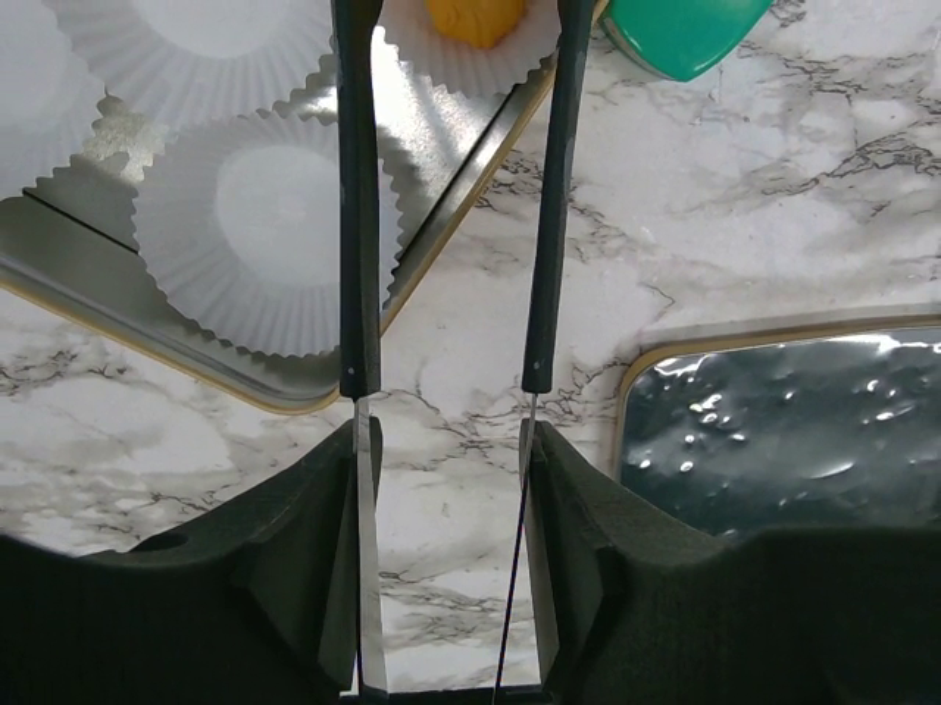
1. am i left of the tray at pixel 69,260
Return a boolean.
false
2. How far does the camera sit from the orange fish cookie? In cm, please. Digits only.
16.0
3. Left/right offset of the orange fish cookie with respect to the end effector? In cm, please. Digits only. Positive means right.
+0.8
4. Approach-axis distance from fingertips to the tray at pixel 69,260, please. In cm, please. Digits only.
5.7
